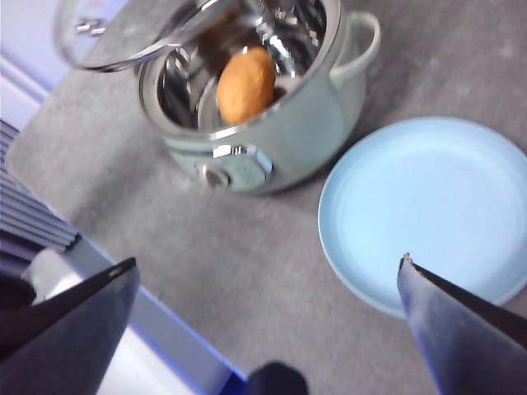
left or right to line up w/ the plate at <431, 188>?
Right.
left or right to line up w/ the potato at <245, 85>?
Left.
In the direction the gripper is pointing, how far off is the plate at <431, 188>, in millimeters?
238 millimeters.
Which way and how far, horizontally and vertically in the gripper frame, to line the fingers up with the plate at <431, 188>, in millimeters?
163 millimeters right; 57 millimeters down.
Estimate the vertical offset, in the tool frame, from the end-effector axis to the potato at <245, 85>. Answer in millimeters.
38 millimeters up.
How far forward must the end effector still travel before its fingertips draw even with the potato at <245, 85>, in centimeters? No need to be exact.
31 centimeters.
